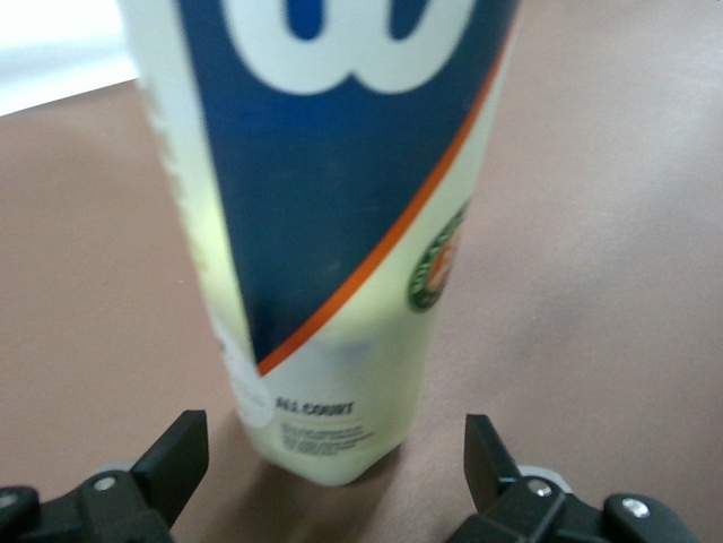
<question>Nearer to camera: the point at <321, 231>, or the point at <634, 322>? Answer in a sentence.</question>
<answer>The point at <321, 231> is closer to the camera.</answer>
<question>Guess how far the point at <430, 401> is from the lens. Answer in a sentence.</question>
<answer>The depth is 20.8 centimeters.</answer>
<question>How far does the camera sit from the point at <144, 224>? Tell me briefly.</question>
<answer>28.8 centimeters.</answer>
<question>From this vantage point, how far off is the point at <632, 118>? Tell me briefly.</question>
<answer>About 44.7 centimeters from the camera.</answer>
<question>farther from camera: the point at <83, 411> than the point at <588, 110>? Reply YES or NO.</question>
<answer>NO</answer>
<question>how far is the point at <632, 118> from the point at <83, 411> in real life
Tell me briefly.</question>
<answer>Best guess: 52.4 centimeters.</answer>
